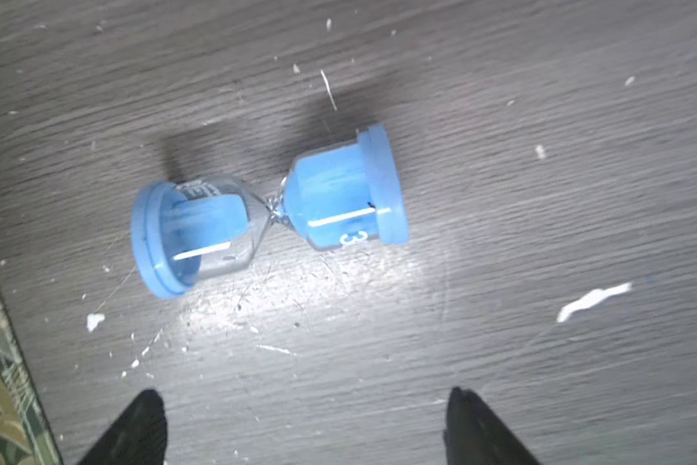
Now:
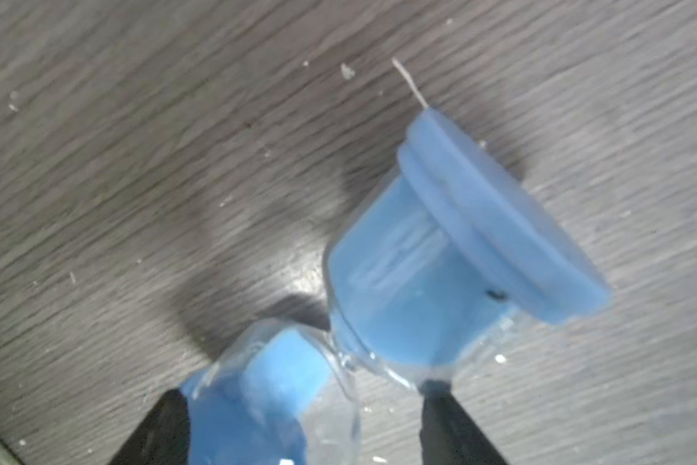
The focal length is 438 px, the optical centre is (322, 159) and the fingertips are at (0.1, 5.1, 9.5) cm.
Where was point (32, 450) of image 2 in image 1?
[8, 270]
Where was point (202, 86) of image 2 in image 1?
[216, 52]
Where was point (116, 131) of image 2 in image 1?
[156, 62]
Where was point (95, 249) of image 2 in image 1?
[116, 130]
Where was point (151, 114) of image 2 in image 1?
[181, 58]
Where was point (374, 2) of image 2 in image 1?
[317, 38]
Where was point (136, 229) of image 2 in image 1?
[147, 124]
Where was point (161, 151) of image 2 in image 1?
[179, 81]
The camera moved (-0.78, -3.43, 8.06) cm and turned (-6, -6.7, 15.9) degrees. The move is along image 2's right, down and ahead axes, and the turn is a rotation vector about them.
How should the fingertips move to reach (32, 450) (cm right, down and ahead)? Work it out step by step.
In image 1: (8, 270)
Lens distortion: small
With the camera's turn undone = (8, 270) rotated by (6, 6.7, -15.9) degrees = (118, 284)
Disparity in y = 284 - 450 = -166 px
Pixels from centre = 284 - 159 = 125 px
Depth = (focal length * move down - pixels from centre * move ahead) / disparity = (438 * (-3.43) - 125 * 8.06) / (-166) = (-1502.34 - 1007.5) / (-166) = -2509.84 / (-166) = 15.1 cm
Right of the camera ~ -10.0 cm
Down from the camera ~ 9.4 cm
From the fingertips = (right, down, depth) - fingertips = (-10.0, 9.4, 15.1) - (0.1, 5.1, 9.5) = (-10.1, 4.3, 5.6) cm
Would the fingertips close on that exact spot? no
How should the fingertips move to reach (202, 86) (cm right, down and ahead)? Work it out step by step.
In image 1: (216, 52)
Lens distortion: small, but non-square pixels can throw off triangulation
Depth ~ 10.5 cm
Right of the camera ~ -2.9 cm
Down from the camera ~ -1.6 cm
From the fingertips = (right, down, depth) - fingertips = (-2.9, -1.6, 10.5) - (0.1, 5.1, 9.5) = (-3.0, -6.7, 1.0) cm
Would the fingertips close on that exact spot? no
